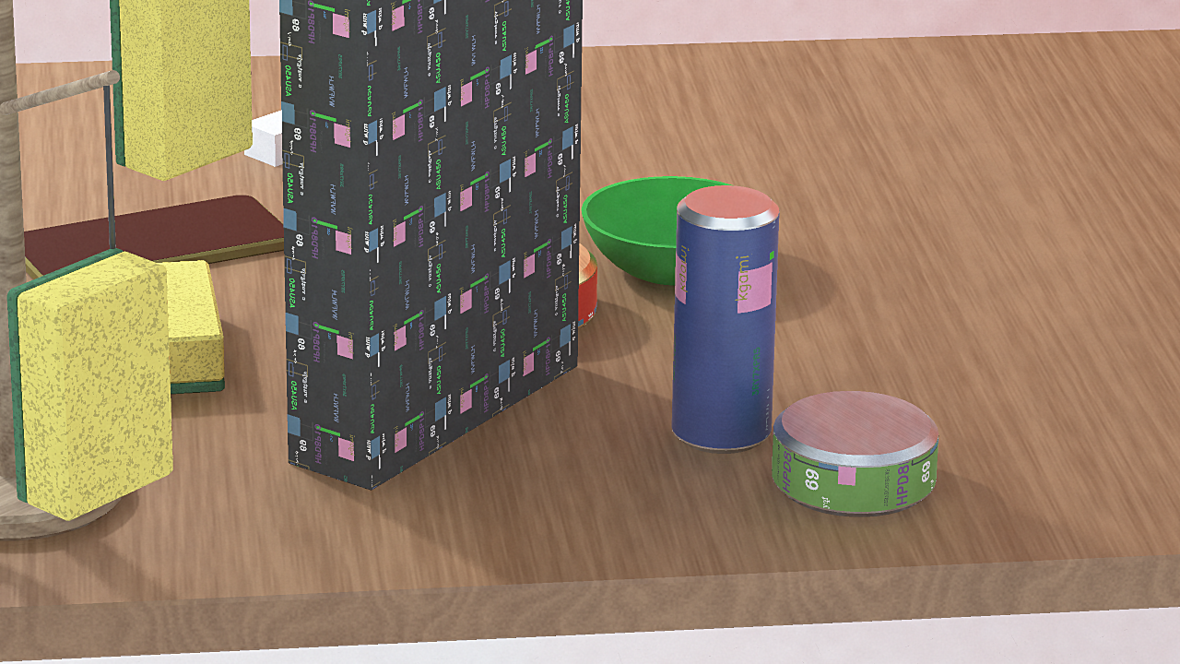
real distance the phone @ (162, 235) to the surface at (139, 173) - 0.12 m.
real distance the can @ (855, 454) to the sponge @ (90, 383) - 0.41 m.
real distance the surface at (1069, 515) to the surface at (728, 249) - 0.22 m.
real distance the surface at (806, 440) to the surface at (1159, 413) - 0.23 m.
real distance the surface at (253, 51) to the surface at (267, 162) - 2.27 m.
